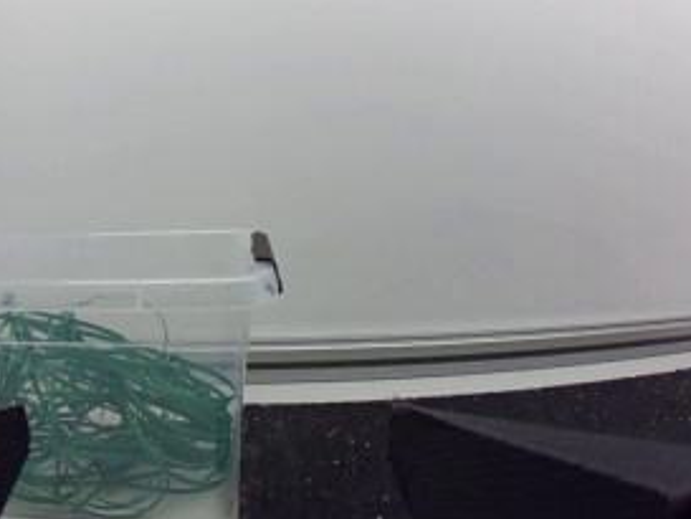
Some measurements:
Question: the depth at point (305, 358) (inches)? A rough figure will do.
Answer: 24 in

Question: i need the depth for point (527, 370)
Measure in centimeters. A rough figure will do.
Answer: 64 cm

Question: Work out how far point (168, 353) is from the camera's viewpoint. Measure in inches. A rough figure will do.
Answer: 12 in

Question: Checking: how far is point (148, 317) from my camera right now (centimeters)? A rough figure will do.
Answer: 29 cm

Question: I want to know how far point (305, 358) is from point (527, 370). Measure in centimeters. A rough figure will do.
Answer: 26 cm

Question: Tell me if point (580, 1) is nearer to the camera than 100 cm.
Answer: Yes

